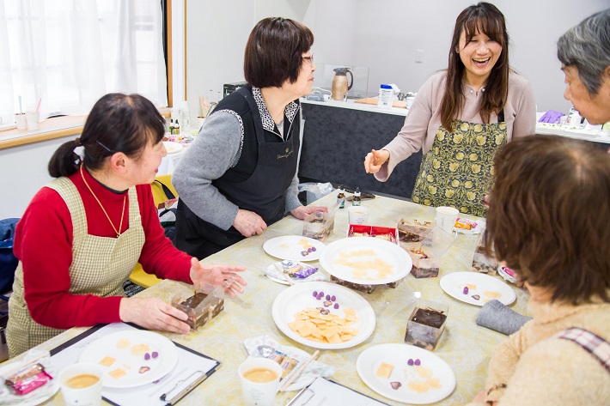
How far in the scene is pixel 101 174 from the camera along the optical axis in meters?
1.41

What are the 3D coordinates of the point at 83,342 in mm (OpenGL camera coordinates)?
(-541, -343, -1168)

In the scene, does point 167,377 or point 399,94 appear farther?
point 399,94

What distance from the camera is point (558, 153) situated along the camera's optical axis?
80 centimetres

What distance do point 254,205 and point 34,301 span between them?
0.87 metres

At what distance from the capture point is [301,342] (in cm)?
123

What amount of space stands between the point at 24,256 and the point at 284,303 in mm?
714

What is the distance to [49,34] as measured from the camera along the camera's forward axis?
319 cm

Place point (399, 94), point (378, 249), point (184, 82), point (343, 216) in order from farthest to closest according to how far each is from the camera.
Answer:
point (399, 94)
point (184, 82)
point (343, 216)
point (378, 249)

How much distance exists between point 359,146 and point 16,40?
2976 mm

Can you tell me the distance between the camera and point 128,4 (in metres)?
3.66

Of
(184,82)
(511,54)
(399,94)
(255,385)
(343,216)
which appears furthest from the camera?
(511,54)

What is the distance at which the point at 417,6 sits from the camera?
6582 millimetres

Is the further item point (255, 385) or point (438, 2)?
point (438, 2)

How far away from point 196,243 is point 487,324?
1187mm

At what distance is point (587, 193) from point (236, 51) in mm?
4363

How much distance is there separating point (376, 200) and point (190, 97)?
8.30 ft

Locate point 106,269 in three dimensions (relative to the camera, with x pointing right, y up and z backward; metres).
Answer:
(-0.61, -0.20, -1.46)

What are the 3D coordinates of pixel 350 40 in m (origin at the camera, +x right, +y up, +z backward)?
(0.68, 2.41, -7.09)

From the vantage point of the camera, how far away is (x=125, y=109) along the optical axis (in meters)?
1.35

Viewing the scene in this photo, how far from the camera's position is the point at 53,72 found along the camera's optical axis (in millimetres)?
3301

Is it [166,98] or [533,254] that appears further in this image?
[166,98]

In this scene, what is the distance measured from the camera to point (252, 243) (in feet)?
5.96
